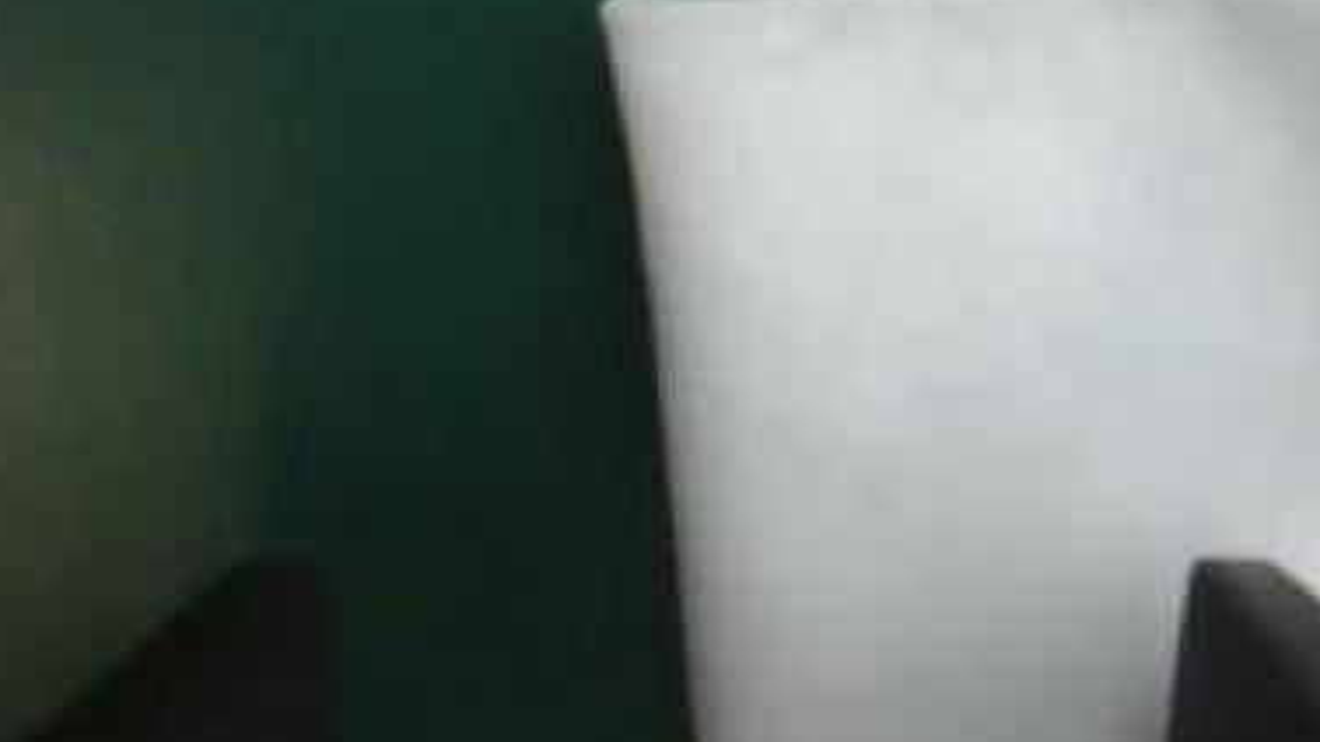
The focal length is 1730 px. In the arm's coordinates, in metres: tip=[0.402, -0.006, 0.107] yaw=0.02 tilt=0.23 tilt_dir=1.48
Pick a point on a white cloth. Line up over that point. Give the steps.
White cloth: pixel (1069, 281)
Spot straight below the gripper: (761, 588)
Gap right in the picture ~ 0.025 m
Gap up in the picture ~ 0.024 m
Picture right, in the arm's axes = (cos(yaw), sin(yaw)) = (cos(0.02), sin(0.02)) = (1.000, 0.020)
Picture up, in the arm's axes = (-sin(yaw), cos(yaw)) = (-0.020, 1.000)
Move = gap right * picture right + gap up * picture up = 0.025 * (1.000, 0.020) + 0.024 * (-0.020, 1.000) = (0.025, 0.025) m
Target = tip + move = (0.402, -0.006) + (0.025, 0.025) = (0.427, 0.019) m
Distance to move = sqrt(0.025**2 + 0.025**2) = 0.035 m
Lined up before moving (within 0.02 m)? 0.035 >= 0.02, so no
